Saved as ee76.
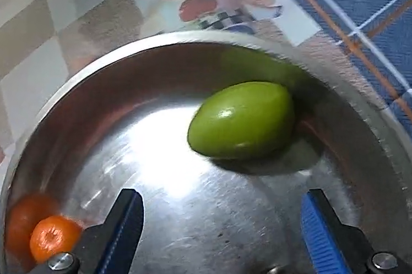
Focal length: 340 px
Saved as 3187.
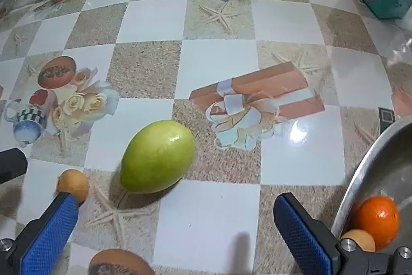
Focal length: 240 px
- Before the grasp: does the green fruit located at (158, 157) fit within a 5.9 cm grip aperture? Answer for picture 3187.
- yes
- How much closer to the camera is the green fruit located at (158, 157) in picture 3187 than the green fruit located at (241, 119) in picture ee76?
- 2.8 cm
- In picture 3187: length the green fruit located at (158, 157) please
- about 5.4 cm
